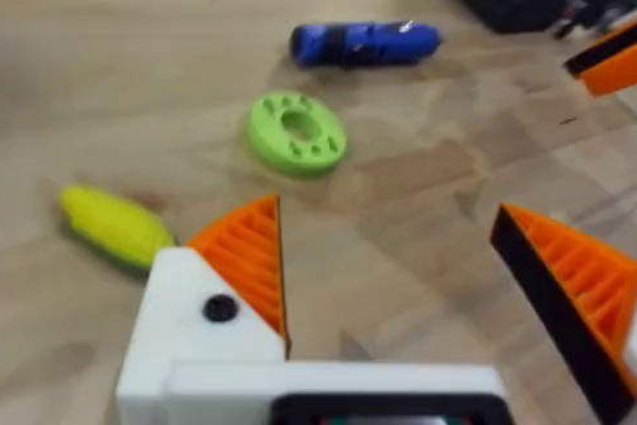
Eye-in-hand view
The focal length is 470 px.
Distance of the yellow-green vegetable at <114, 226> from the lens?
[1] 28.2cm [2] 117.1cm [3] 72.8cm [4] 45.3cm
1
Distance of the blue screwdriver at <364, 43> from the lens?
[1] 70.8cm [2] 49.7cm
2
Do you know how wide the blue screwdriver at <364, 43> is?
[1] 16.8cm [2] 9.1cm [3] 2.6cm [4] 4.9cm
4
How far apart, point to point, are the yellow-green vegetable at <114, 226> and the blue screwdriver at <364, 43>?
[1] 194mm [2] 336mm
2
